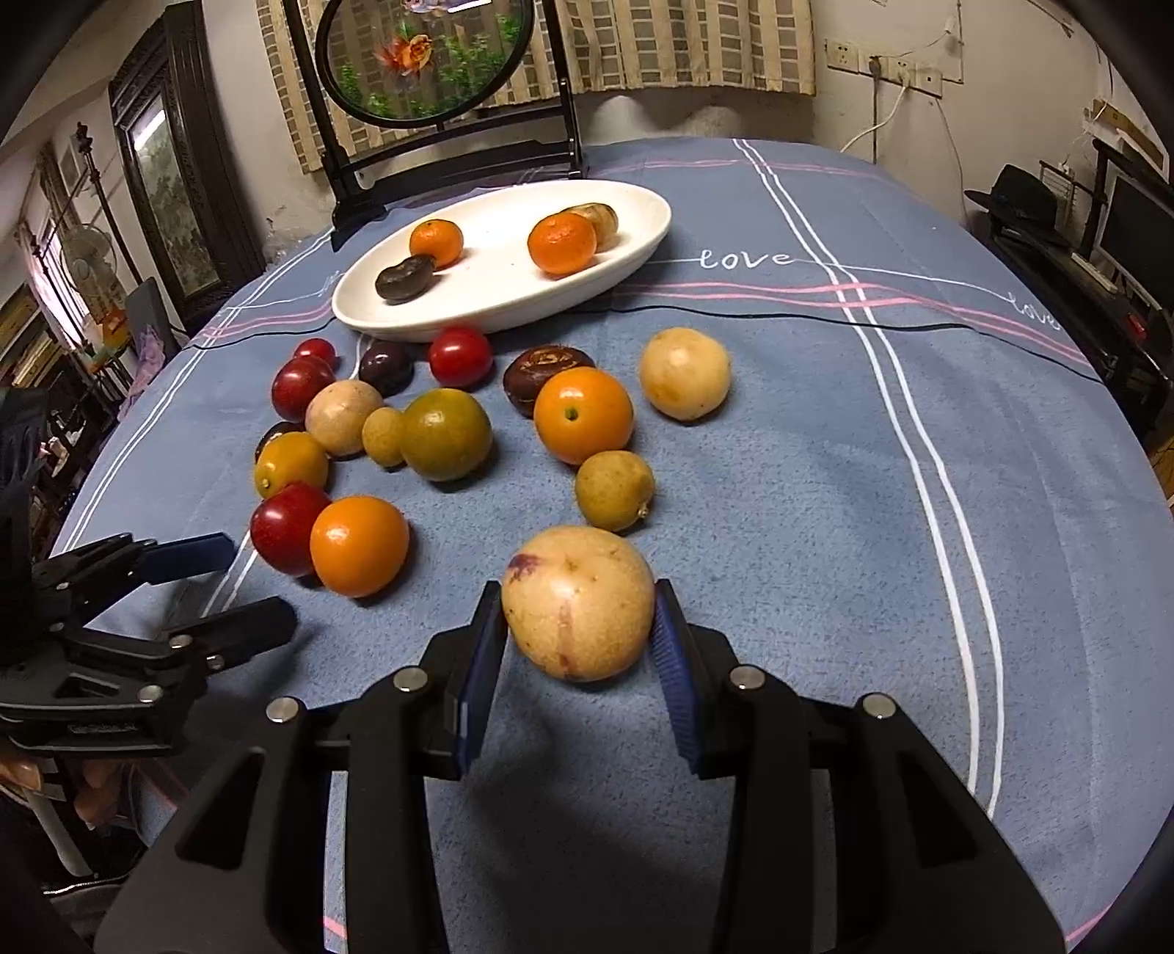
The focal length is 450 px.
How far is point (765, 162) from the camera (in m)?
0.408
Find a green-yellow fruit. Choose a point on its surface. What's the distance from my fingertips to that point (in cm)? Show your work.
Where the fingertips would meet: pixel (584, 604), depth ≈ 12.9 cm
Green-yellow fruit: pixel (613, 481), depth ≈ 14.7 cm
Forward = object depth - fingertip depth = 14.7 - 12.9 = 1.8 cm
Right of the fingertips ≈ 1.0 cm
Down from the fingertips ≈ -3.6 cm
Straight-line distance = √(forward² + right² + down²) = √(1.8² + 1.0² + (-3.6)²) = 4.1 cm
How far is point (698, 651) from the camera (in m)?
0.086
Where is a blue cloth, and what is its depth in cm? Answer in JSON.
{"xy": [939, 521], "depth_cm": 13.2}
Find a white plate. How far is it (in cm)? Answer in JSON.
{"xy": [491, 289], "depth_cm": 28.6}
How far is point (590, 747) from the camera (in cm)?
11.0
